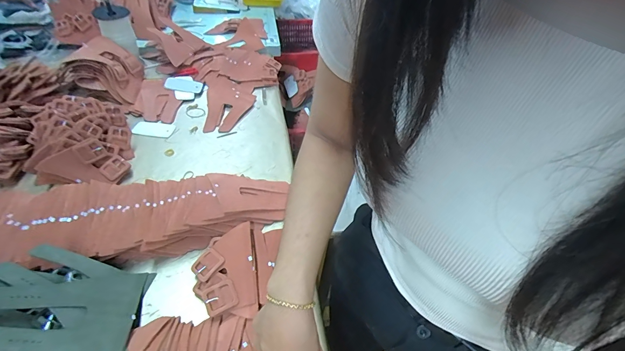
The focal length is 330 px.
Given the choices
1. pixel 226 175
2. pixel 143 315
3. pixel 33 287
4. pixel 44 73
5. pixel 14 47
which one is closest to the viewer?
pixel 33 287

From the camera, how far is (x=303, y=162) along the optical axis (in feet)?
1.312

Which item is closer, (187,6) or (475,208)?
(475,208)

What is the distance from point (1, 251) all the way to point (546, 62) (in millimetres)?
769

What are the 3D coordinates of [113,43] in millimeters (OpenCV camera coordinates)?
(-567, -376, 928)

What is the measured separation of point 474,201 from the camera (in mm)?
201

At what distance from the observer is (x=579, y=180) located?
0.158 meters

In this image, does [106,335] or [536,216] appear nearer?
[536,216]

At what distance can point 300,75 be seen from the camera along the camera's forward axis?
4.348ft

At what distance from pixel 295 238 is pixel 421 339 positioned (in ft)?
0.593

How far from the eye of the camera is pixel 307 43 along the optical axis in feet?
5.887

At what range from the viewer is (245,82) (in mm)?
1006

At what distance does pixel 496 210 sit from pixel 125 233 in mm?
578

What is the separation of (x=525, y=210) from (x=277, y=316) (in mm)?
256

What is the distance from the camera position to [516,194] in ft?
0.598

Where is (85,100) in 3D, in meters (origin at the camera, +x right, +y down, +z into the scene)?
(-0.535, -0.176, 0.768)

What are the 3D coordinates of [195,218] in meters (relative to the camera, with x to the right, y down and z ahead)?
(-0.211, 0.078, 0.587)

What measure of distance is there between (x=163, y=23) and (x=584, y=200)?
4.352 feet

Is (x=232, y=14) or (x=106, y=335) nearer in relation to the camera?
(x=106, y=335)

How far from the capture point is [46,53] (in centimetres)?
105.2

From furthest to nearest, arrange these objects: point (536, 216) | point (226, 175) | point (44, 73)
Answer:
point (44, 73) → point (226, 175) → point (536, 216)

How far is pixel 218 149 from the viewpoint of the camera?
80.3 cm

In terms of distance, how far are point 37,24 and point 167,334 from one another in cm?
130.7
